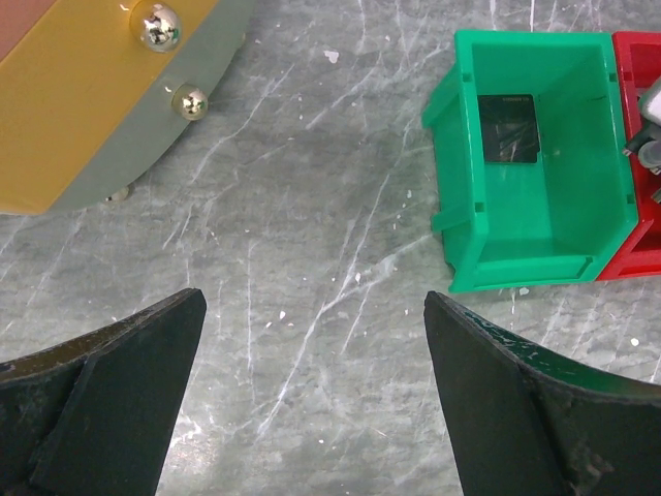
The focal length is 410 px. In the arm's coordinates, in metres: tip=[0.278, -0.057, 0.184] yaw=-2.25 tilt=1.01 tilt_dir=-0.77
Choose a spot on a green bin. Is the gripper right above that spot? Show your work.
Green bin: pixel (544, 221)
Where the gripper would land: (302, 303)
Error right in the picture ≈ 0.210 m
Error up in the picture ≈ 0.072 m
Picture right, in the arm's axes = (cos(yaw), sin(yaw)) = (cos(-2.25), sin(-2.25)) = (-0.628, -0.778)
Picture up, in the arm's axes = (-sin(yaw), cos(yaw)) = (0.778, -0.628)
Move = error right × picture right + error up × picture up = 0.210 × (-0.628, -0.778) + 0.072 × (0.778, -0.628) = (-0.076, -0.209) m
Target = tip + move = (0.278, -0.057) + (-0.076, -0.209) = (0.202, -0.266) m
Length of the move = √((-0.076)² + (-0.209)²) = 0.222 m
Lined up (within 0.02 m)? 0.222 ≥ 0.02, so no
